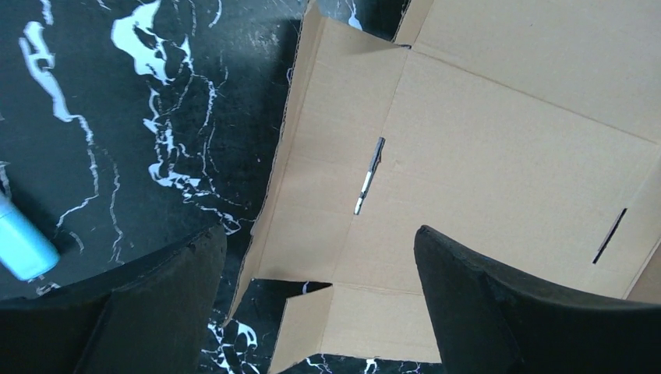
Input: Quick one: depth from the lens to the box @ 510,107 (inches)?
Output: 9.9 in
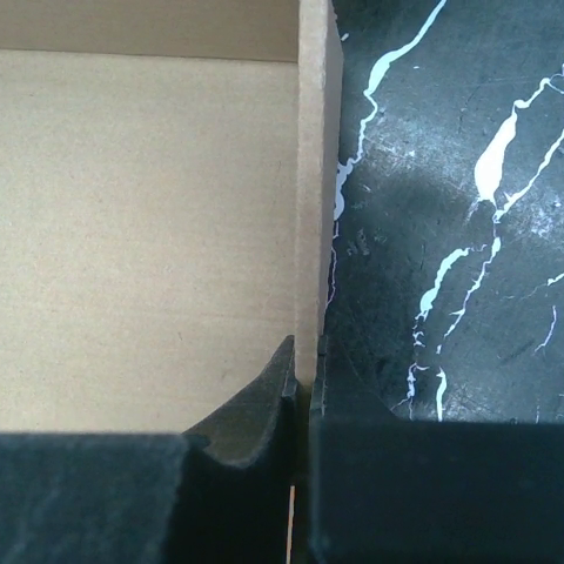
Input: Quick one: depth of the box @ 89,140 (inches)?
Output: 6.5 in
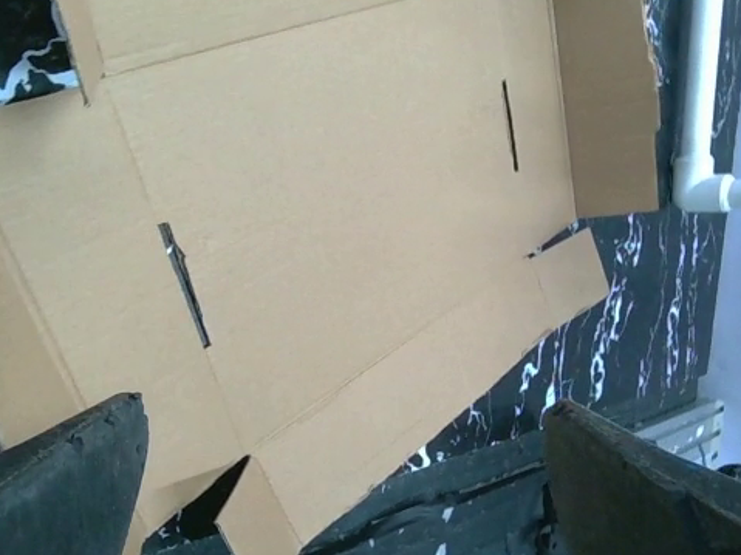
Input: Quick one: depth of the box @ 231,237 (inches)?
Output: 12.0 in
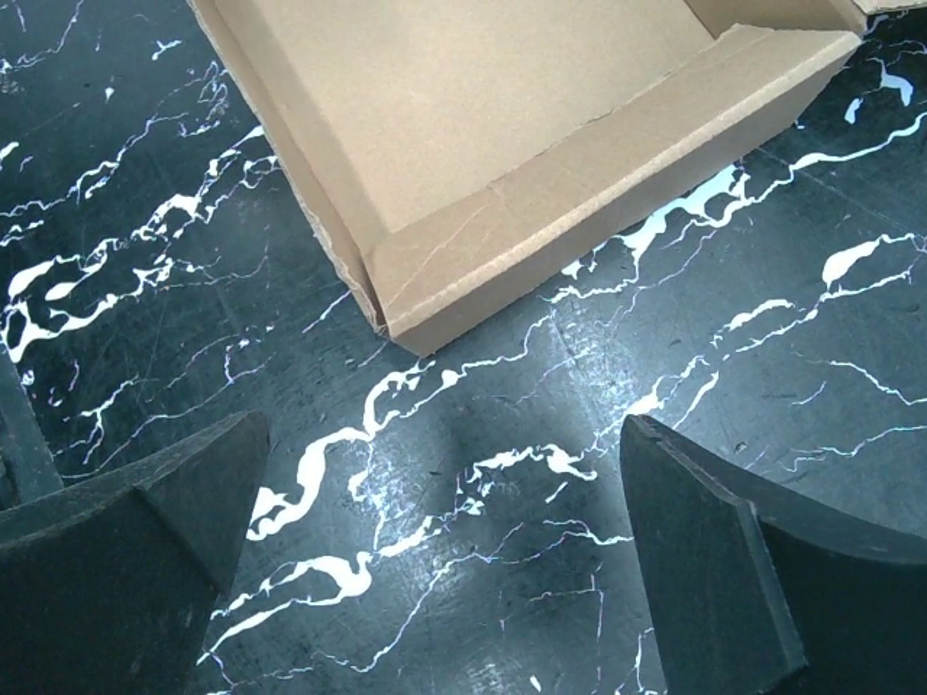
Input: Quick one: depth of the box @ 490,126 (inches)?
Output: 10.8 in
